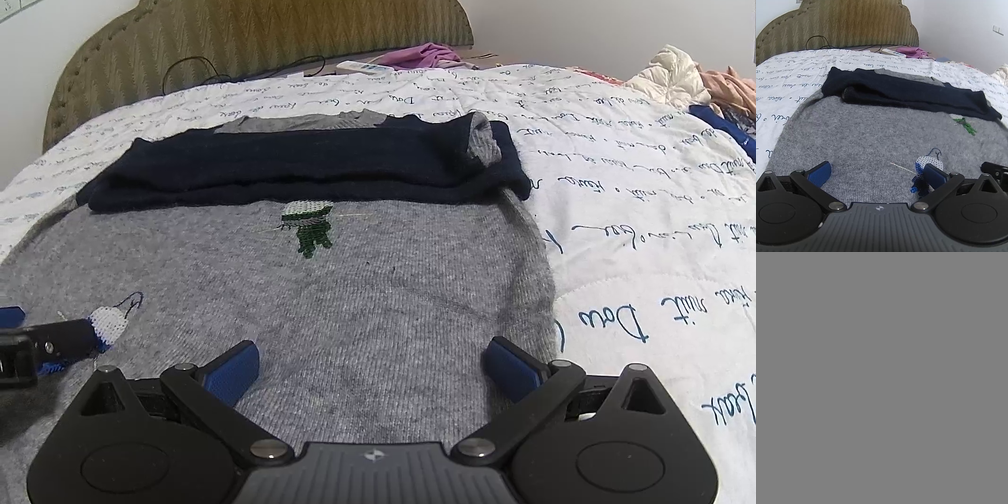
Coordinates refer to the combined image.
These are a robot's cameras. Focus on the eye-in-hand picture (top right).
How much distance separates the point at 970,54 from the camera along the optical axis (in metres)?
1.57

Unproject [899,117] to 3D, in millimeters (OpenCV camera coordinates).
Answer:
(27, -13, 218)

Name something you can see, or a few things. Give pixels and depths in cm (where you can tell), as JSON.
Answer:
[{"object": "padded olive headboard", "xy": [834, 29], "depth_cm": 84.1}, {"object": "grey knit sweater", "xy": [865, 135], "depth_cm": 17.6}, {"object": "beaded white-and-blue bird", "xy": [930, 161]}, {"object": "remote", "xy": [892, 52]}]

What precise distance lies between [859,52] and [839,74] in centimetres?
35.1

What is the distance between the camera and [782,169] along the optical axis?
0.380 feet

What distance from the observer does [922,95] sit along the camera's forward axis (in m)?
0.28

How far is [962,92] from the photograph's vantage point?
346 millimetres

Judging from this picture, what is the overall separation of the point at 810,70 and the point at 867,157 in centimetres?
35.8

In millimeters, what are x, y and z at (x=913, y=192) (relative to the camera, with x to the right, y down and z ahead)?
(30, 62, 123)

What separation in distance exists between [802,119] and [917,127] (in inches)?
6.49

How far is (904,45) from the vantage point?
5.380 feet

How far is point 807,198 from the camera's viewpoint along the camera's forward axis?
59mm

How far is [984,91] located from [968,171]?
18.08 inches

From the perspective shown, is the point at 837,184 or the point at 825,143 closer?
the point at 837,184

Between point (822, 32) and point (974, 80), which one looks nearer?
point (974, 80)

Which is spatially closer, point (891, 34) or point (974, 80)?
point (974, 80)

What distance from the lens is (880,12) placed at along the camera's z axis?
106.2cm

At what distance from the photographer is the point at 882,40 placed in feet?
4.26
